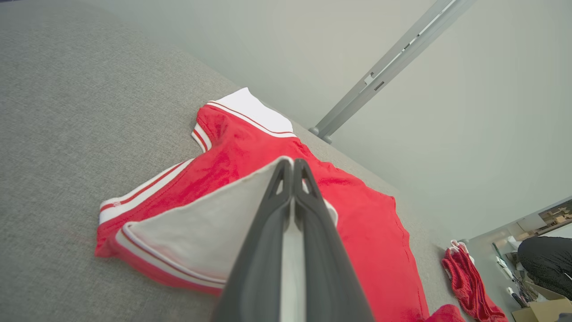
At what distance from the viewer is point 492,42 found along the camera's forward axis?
579mm

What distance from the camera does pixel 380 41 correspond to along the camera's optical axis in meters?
0.604

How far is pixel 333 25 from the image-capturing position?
58.5 cm

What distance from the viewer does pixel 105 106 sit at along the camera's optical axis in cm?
22.5

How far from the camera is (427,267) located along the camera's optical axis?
0.405 m

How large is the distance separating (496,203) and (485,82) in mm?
694

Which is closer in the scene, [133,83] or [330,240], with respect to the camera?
[330,240]

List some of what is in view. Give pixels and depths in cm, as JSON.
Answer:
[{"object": "grey metal post", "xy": [384, 58], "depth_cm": 63.5}]

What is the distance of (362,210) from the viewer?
0.371m

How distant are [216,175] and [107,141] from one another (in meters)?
0.108

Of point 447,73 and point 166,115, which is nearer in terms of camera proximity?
point 166,115

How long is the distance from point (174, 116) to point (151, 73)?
0.085m

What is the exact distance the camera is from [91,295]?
0.141 metres

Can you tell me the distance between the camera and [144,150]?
0.221 m

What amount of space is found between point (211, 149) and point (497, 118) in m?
0.945

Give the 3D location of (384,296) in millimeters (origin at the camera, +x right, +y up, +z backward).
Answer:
(133, -193, -288)

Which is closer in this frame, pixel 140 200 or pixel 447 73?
pixel 140 200

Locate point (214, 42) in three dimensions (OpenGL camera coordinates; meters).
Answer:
(-0.210, 0.328, -0.636)
